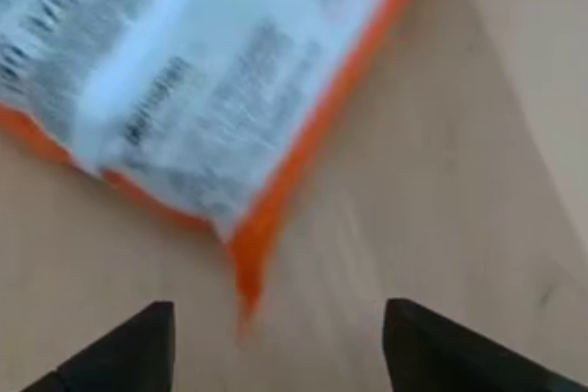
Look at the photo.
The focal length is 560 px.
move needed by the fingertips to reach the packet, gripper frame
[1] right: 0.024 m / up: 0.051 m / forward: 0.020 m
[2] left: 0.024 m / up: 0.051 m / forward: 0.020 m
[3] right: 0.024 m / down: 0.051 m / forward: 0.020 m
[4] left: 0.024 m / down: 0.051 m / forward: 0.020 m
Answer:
2
